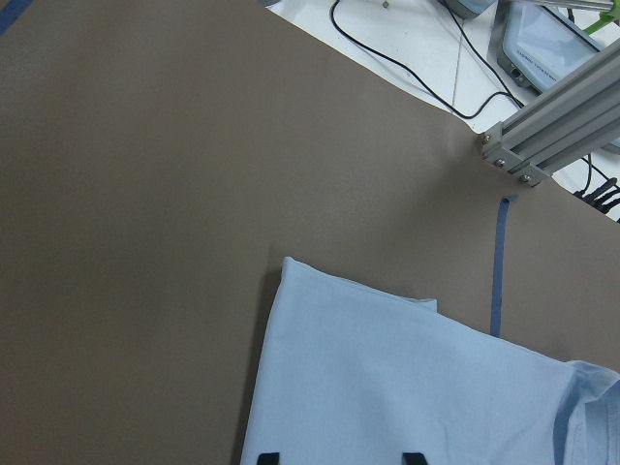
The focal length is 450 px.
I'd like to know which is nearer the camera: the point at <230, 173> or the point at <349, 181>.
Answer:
Of the point at <230, 173> and the point at <349, 181>, the shallower in depth is the point at <230, 173>.
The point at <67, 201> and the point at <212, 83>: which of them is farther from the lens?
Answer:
Between the point at <67, 201> and the point at <212, 83>, the more distant from the lens is the point at <212, 83>.
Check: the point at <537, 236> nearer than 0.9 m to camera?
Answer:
yes
